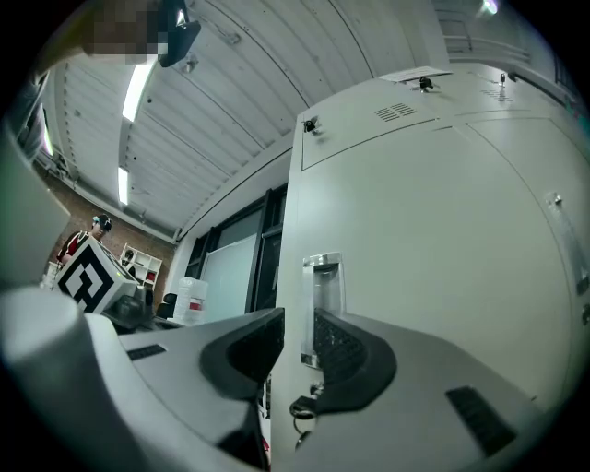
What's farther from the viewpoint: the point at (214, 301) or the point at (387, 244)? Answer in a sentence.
Comparing the point at (387, 244) and the point at (214, 301), the more distant object is the point at (214, 301).
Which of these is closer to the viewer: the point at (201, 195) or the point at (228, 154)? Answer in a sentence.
Out of the point at (201, 195) and the point at (228, 154), closest to the camera is the point at (228, 154).
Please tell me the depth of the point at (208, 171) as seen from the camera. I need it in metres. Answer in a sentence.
From the lens, the point at (208, 171) is about 1.84 metres away.
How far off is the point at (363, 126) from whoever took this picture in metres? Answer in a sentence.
The z-distance from the camera to the point at (363, 126) is 0.20 metres.
